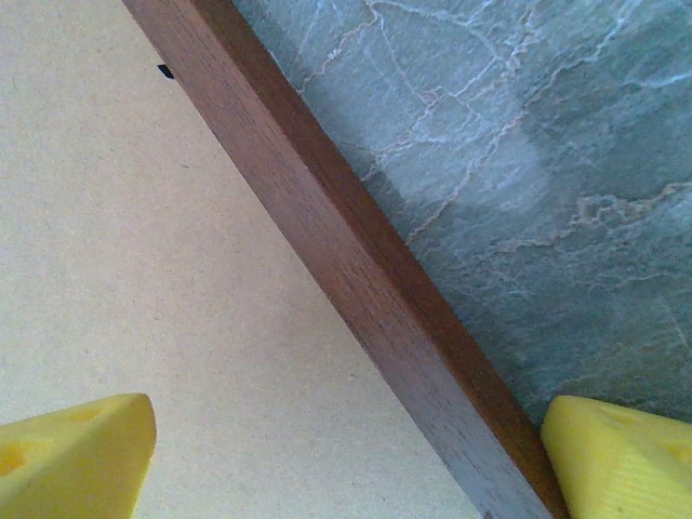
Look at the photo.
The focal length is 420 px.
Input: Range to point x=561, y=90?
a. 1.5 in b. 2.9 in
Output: b. 2.9 in
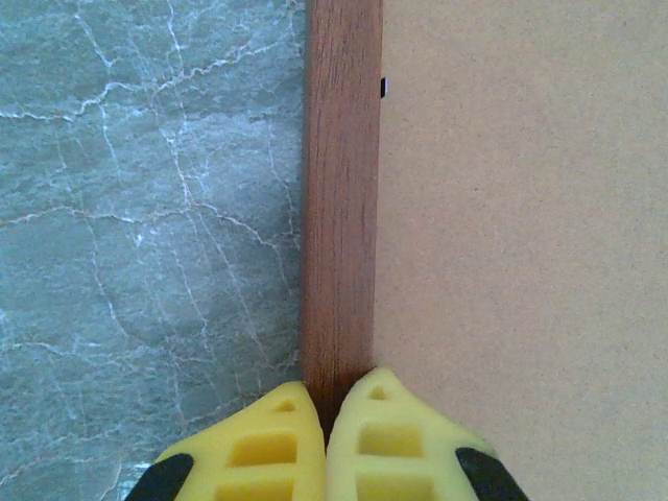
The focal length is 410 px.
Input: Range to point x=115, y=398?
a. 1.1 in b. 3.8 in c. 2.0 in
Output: b. 3.8 in
